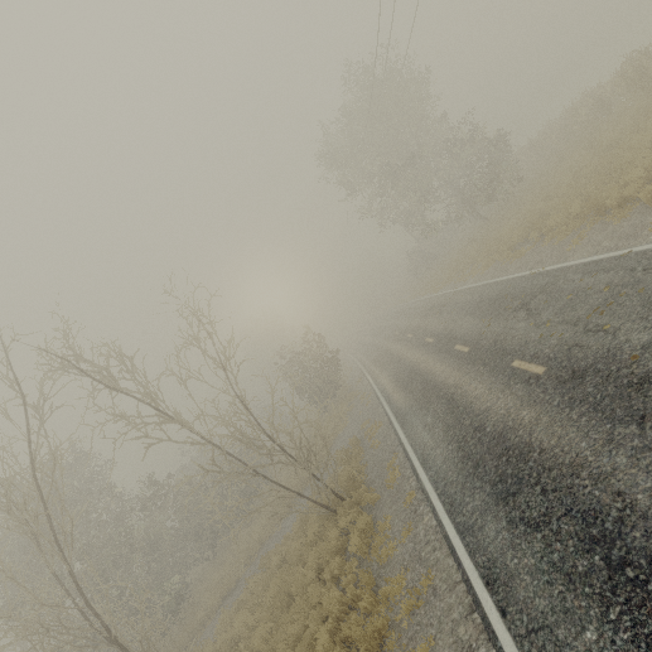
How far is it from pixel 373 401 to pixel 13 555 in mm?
18939

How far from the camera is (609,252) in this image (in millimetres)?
9915

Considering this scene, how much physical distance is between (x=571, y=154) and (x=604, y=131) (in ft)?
10.2

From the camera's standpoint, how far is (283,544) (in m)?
17.5

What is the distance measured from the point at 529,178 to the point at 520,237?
13.8 metres

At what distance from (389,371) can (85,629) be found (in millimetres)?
15768

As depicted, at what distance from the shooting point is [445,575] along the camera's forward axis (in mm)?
7200

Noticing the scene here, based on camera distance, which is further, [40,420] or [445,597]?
[40,420]

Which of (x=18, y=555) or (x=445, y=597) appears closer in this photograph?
(x=445, y=597)

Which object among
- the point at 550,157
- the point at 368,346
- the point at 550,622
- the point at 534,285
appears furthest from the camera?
the point at 368,346

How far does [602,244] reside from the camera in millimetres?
10962

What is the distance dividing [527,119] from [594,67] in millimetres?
20979

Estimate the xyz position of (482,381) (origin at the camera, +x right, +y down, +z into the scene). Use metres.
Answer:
(4.23, 1.46, 10.79)

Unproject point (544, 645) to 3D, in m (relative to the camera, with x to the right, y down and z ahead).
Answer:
(2.50, 3.62, 4.71)

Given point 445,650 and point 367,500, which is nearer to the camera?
point 445,650

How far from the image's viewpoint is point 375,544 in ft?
33.6

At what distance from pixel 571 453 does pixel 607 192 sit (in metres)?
9.92

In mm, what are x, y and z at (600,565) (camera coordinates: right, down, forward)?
(3167, 2736, 4674)

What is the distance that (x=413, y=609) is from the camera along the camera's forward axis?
7.36 metres

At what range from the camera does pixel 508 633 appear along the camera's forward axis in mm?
5220

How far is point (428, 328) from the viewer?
21.2 meters

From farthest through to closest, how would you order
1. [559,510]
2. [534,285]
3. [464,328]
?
[464,328] → [534,285] → [559,510]
